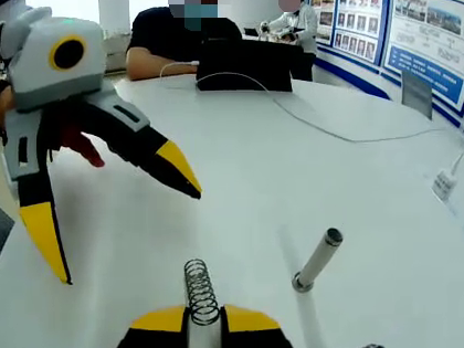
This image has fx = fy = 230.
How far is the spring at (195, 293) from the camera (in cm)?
15.6
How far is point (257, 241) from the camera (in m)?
0.186
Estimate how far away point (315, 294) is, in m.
0.149
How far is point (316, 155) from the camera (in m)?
0.288
